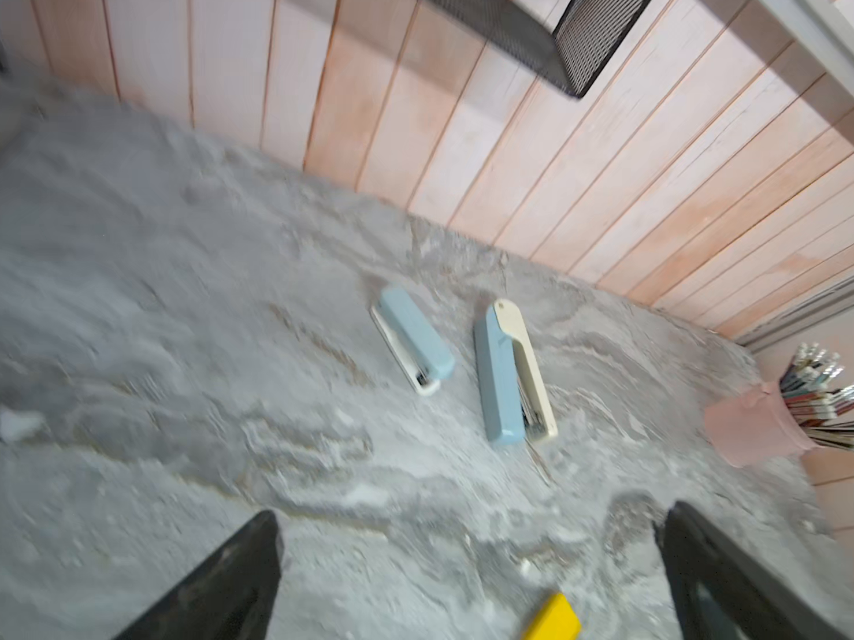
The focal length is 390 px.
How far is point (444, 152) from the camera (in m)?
0.457
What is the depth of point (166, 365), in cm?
29.6
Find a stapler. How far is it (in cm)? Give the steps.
Pixel: (423, 354)
Edge pixels: (384, 289), (440, 384)
Size in the image = √((440 - 384)² + (384 - 289)²) = 110 px
True size ≈ 10.3 cm
Distance from the camera = focal length · true size / size in the image = 390 · 10.3 / 110 = 36.5 cm
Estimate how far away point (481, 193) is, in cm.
50.1
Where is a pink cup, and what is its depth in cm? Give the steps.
Pixel: (754, 431)
Edge pixels: (715, 448), (790, 414)
Size in the image = √((790 - 715)² + (448 - 414)²) = 82 px
True size ≈ 10.7 cm
Distance from the camera = focal length · true size / size in the image = 390 · 10.7 / 82 = 50.9 cm
